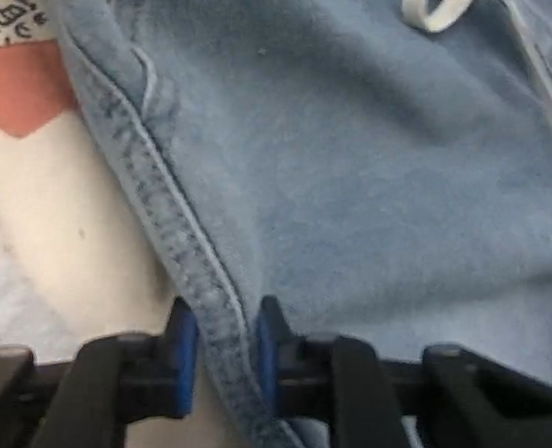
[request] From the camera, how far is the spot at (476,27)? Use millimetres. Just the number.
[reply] 248
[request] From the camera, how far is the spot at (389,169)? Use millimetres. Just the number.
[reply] 216
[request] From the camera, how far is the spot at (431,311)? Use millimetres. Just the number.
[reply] 214
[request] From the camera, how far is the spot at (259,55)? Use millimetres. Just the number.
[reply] 194
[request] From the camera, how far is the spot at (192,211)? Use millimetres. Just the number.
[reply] 148
